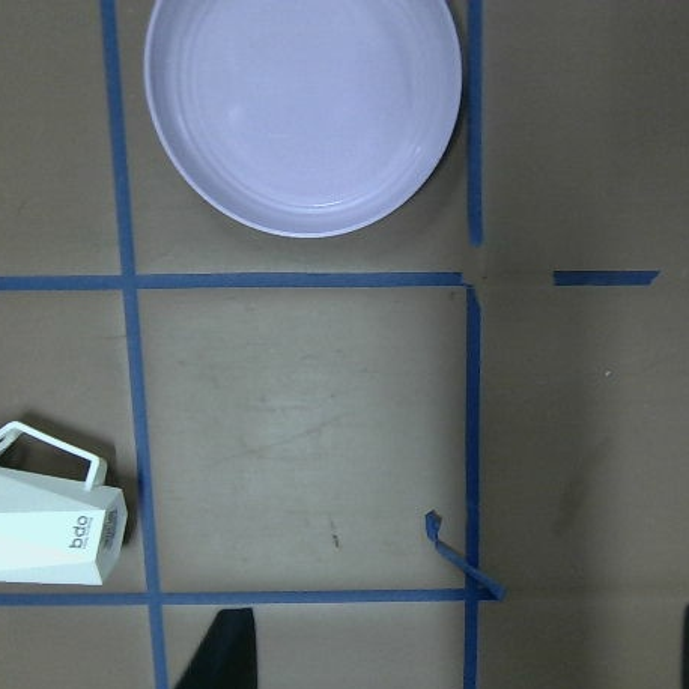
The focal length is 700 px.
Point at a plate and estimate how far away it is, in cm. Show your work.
Position in the image: (303, 113)
Edge pixels: (152, 118), (455, 118)
Size in pixels = 455 - 152 = 303 px
Real size ≈ 19.3 cm
Distance from the camera = focal length × real size / size in pixels = 700 × 19.3 / 303 = 44.6 cm
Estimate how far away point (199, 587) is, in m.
0.525
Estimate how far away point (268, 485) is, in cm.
51.1
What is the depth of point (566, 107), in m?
0.469
